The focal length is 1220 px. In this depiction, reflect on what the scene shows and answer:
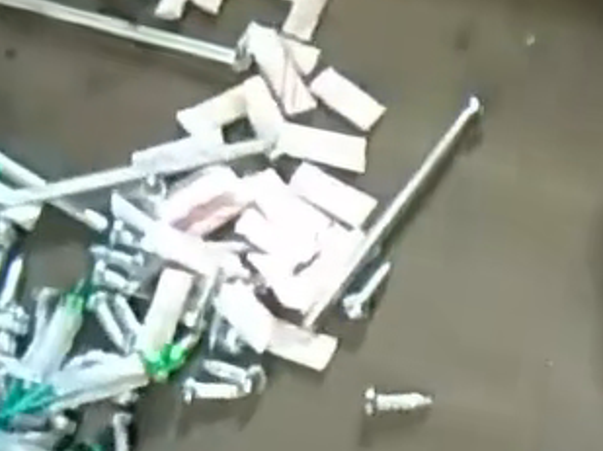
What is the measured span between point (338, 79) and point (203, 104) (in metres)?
0.030

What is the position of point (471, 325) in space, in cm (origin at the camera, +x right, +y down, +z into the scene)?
(3.4, 2.0, 24.3)

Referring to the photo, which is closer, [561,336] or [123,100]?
[561,336]

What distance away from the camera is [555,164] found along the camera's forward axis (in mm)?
258

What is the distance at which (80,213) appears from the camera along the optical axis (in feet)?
0.870

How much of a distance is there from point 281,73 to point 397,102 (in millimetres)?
26

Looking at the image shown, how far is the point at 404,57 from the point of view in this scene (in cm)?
27.5

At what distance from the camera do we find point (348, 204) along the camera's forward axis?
0.259 metres

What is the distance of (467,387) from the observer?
23.9 cm

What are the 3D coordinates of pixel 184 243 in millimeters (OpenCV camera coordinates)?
(-24, 4, 254)

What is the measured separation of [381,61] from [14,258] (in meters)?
0.090

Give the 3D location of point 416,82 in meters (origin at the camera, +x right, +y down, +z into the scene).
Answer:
(0.026, -0.032, 0.271)

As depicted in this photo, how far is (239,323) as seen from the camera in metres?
0.249

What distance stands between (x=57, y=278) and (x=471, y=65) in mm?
101

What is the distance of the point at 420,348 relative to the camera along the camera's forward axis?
0.798ft

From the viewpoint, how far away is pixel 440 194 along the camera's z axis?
25.8 cm

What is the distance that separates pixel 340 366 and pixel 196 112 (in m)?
0.067

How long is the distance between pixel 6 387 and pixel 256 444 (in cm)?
5.0

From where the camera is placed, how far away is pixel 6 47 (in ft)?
0.948

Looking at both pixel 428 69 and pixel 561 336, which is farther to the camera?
pixel 428 69
